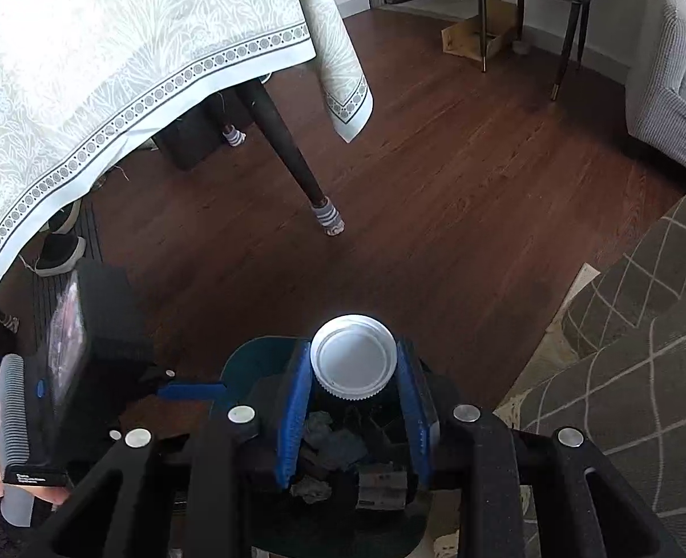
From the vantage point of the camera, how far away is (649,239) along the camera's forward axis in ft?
0.564

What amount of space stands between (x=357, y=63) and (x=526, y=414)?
44.5 centimetres

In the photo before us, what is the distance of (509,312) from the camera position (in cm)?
60.6

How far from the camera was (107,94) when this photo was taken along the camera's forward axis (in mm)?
263

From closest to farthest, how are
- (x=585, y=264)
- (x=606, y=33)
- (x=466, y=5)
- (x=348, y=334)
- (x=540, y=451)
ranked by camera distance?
(x=540, y=451)
(x=348, y=334)
(x=585, y=264)
(x=606, y=33)
(x=466, y=5)

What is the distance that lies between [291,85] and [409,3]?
3.887 feet

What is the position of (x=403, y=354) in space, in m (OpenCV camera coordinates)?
(0.021, 0.026, 0.118)

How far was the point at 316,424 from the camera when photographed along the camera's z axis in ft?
1.743

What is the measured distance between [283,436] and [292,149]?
1.883 feet

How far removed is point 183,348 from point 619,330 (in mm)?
741

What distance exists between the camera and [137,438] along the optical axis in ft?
0.228

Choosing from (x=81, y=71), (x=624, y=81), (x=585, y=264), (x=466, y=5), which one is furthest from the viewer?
(x=466, y=5)

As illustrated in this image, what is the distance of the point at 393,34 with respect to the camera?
1.357 metres

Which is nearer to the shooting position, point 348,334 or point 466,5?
point 348,334

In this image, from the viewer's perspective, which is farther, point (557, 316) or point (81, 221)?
point (81, 221)

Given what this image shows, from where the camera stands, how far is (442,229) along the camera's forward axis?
730 mm

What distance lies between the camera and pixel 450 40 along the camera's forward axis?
1.155m

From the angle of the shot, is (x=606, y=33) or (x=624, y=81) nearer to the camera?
(x=606, y=33)

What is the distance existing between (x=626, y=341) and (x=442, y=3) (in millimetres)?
2298

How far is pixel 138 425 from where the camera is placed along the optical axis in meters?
0.610

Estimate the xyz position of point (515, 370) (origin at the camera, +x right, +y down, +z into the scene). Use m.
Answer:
(0.301, 0.164, 0.549)

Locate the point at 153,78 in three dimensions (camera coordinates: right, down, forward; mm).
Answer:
(-208, -211, 292)

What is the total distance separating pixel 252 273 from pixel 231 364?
1.406 feet
